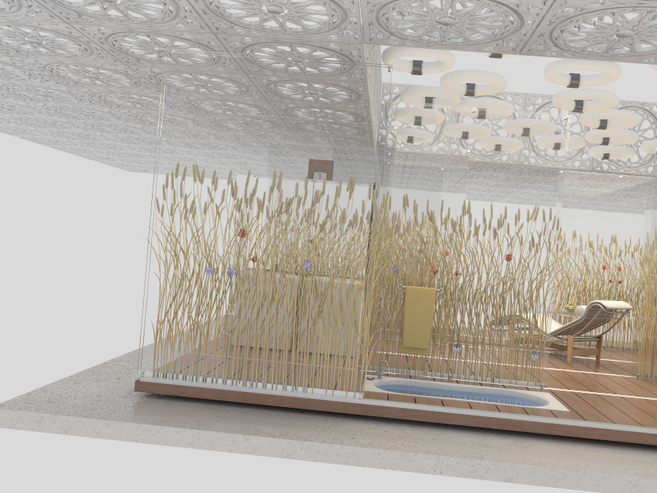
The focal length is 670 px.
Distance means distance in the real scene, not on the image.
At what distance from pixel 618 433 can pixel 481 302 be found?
1753 millimetres

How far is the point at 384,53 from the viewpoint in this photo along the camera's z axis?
638 centimetres

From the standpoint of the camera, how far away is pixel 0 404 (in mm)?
4821

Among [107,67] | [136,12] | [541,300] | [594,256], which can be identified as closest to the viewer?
[136,12]

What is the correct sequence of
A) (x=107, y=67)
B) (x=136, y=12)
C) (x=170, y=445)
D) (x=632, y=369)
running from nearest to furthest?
(x=170, y=445) < (x=136, y=12) < (x=107, y=67) < (x=632, y=369)

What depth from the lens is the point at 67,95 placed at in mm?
8723

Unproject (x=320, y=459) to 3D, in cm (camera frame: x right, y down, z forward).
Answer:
(-6, 145, 452)

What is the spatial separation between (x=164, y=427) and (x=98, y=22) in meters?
3.24

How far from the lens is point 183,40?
5.72 metres

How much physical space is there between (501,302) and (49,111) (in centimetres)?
739

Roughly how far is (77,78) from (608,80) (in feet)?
18.6

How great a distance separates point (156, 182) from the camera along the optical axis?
532 cm

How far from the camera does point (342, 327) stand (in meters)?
5.18

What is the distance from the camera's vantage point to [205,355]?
208 inches

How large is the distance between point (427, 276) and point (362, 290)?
1.38 m

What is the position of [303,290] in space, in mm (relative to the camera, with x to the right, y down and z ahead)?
(-193, 341, 5212)

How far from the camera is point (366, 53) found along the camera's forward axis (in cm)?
599

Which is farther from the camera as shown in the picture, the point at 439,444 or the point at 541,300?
the point at 541,300

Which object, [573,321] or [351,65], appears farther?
[573,321]

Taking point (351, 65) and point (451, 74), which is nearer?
point (351, 65)

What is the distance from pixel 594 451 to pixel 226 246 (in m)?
3.18

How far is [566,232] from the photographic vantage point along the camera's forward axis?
32.5ft

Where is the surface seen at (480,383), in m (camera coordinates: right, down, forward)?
(1.44, 1.30, 6.28)
